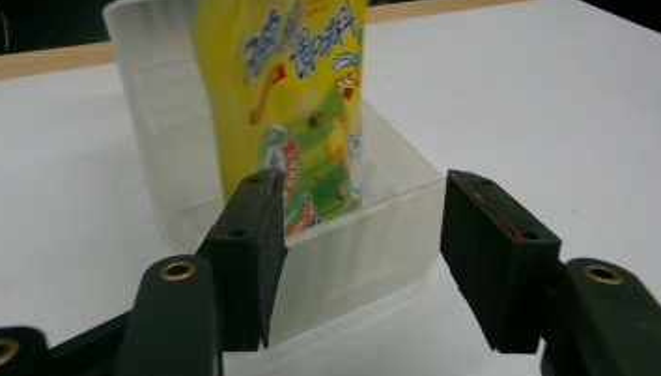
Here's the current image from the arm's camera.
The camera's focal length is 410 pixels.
Say whether the pouch at (297,75) is located less than 300 mm from the camera that shot this.
yes
Depth reading at the point at (641,274)? Tell me briefly.
Somewhere near 252 mm.
Is the camera closer to the point at (426,111) than to the point at (531,206)?
no
Distance of the point at (590,79) from the lens? Tell me briefly.
Looks like 432 mm.
